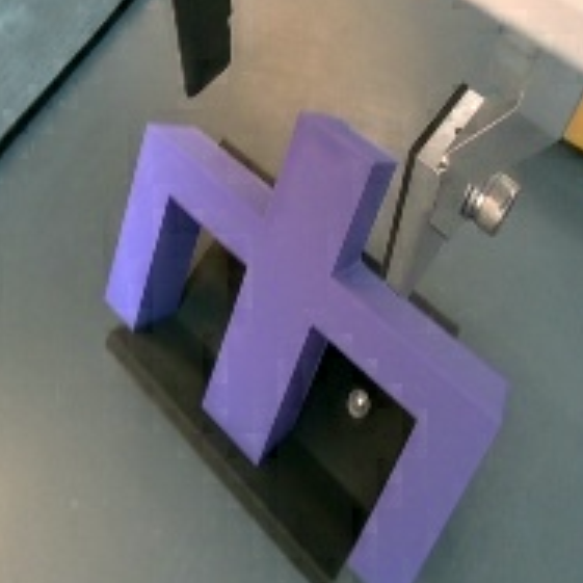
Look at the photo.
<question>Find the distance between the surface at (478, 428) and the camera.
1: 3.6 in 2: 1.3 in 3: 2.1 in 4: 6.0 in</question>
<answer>4</answer>
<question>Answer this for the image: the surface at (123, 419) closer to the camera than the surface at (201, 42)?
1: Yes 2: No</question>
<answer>2</answer>
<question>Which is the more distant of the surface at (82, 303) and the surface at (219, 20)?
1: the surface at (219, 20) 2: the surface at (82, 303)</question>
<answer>2</answer>
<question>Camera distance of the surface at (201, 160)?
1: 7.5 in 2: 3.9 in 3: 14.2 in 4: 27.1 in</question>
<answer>1</answer>
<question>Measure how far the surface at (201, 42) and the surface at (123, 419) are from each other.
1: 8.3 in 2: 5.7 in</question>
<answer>2</answer>
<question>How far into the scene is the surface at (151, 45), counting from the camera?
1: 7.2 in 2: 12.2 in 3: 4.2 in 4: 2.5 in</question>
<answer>2</answer>
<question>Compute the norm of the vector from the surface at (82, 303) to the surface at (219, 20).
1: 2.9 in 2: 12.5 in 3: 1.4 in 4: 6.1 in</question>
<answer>4</answer>
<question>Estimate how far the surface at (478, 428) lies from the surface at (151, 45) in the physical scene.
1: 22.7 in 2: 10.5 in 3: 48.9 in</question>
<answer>2</answer>
